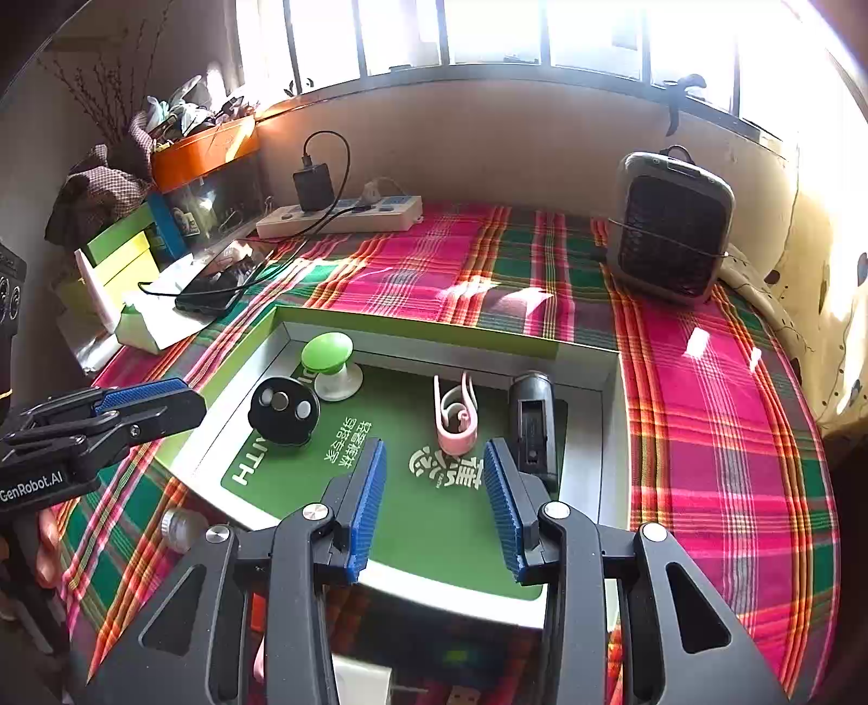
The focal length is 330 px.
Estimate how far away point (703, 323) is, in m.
0.240
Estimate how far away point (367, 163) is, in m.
0.471
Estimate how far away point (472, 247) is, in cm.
35.1
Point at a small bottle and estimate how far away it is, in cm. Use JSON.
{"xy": [182, 527], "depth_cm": 12.4}
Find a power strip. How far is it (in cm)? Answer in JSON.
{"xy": [393, 213], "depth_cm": 38.4}
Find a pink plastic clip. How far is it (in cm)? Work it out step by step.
Position in the image: (453, 444)
Opposite edges: (435, 416), (476, 412)
Apparent size = √((476 - 435)² + (416 - 412)²) = 41 px
Real size ≈ 2.2 cm
Depth = focal length · real size / apparent size = 330 · 2.2 / 41 = 17.7 cm
